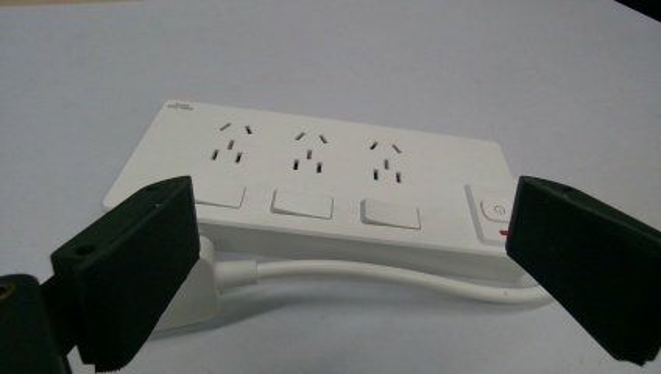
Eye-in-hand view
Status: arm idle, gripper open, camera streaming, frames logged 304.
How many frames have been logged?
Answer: 304 frames
Compute the depth of the power strip at pixel (328, 187) in camera coordinates.
Answer: Maybe 17.8 cm.
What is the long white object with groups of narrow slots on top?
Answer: It is a power strip.
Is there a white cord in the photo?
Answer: Yes, there is.
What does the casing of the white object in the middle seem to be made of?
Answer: It seems to be made of plastic.
